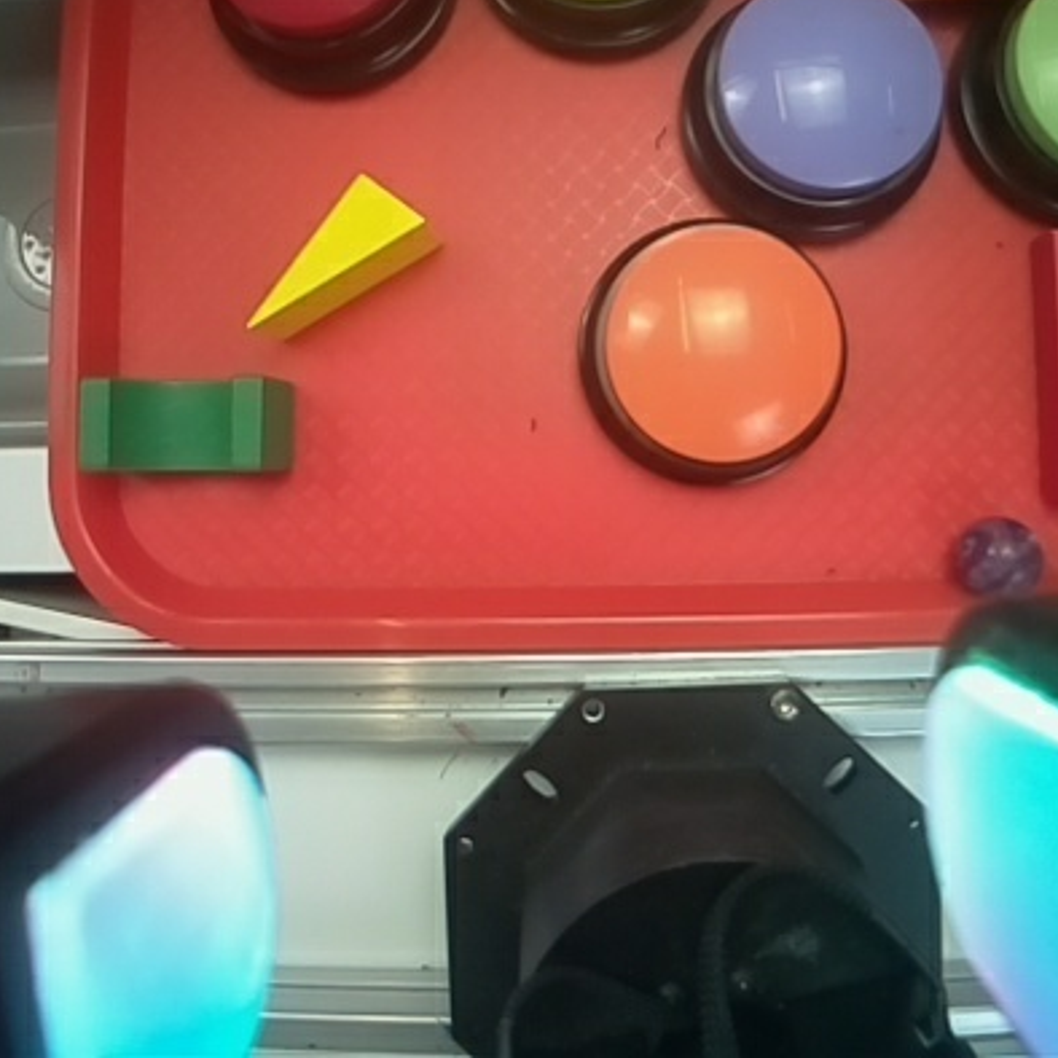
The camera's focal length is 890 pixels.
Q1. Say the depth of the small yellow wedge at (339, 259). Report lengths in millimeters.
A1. ~270 mm

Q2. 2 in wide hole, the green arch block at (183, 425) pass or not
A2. yep

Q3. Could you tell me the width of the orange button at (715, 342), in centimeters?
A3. ~7.9 cm

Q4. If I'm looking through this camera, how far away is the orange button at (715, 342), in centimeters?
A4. ~26.4 cm

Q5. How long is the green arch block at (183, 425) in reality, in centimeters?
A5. ~6.6 cm

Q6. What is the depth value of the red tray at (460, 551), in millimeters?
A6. ~290 mm

